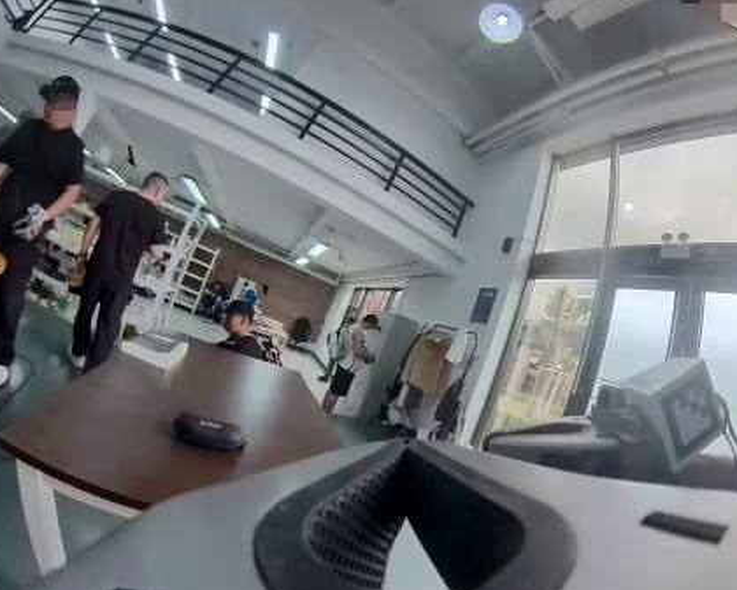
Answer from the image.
Query: When you look at this photo, can you tell me which of the two, the spot at pixel column 639, row 292 or the case at column 209, row 432, is positioned farther away from the camera that took it? Format: JSON
Result: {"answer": "spot at pixel column 639, row 292"}
Query: Which is at a greater distance from the camera, the spot at pixel column 286, row 179 or the spot at pixel column 604, row 374? Format: JSON
Result: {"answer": "spot at pixel column 286, row 179"}
Query: Which is nearest the camera out of the spot at pixel column 407, row 130 and the spot at pixel column 228, row 107? Format: JSON
Result: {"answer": "spot at pixel column 228, row 107"}
